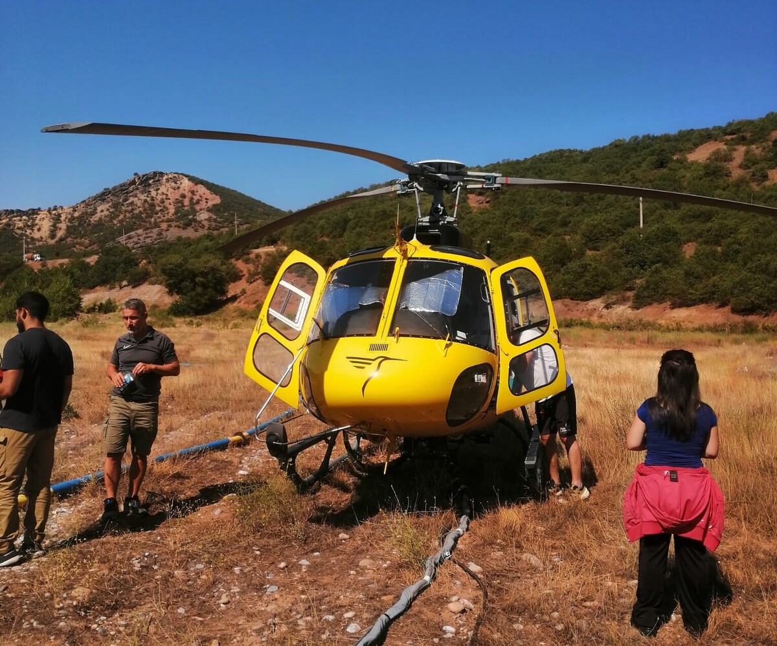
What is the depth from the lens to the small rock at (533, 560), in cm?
444.5
